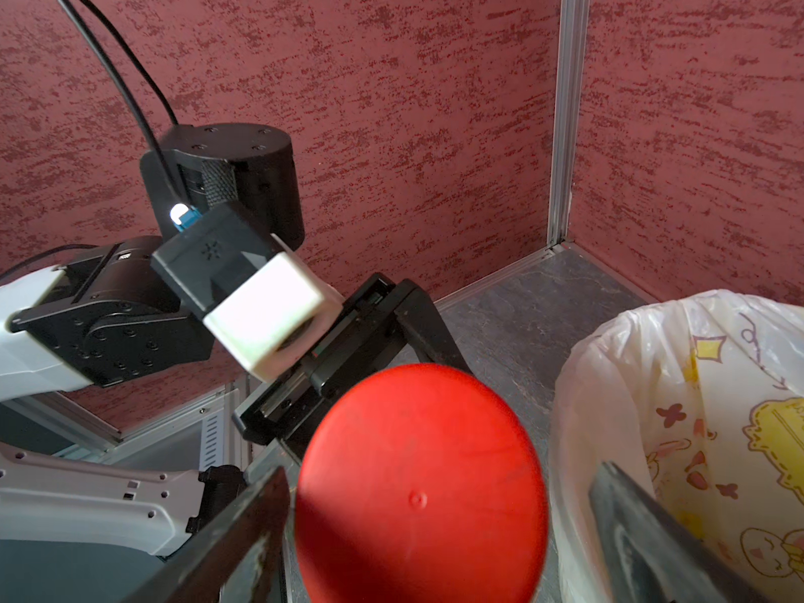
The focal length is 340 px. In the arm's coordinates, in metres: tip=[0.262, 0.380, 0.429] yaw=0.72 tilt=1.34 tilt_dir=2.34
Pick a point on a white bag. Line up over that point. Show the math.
White bag: pixel (612, 366)
Going straight down, the gripper lands at: (439, 488)
Gap right in the image ≈ 0.103 m
Gap up in the image ≈ 0.113 m
Image right, in the arm's axes = (cos(yaw), sin(yaw)) = (cos(0.72), sin(0.72)) = (0.752, 0.659)
Image up, in the arm's axes = (-sin(yaw), cos(yaw)) = (-0.659, 0.752)
Move = gap right · image right + gap up · image up = 0.103 · (0.752, 0.659) + 0.113 · (-0.659, 0.752) = (0.003, 0.153) m
New position = tip + move = (0.262, 0.380) + (0.003, 0.153) = (0.265, 0.533) m
Distance to move = √(0.003² + 0.153²) = 0.153 m
Lined up before the move (within 0.02 m)? 0.153 ≥ 0.02, so no
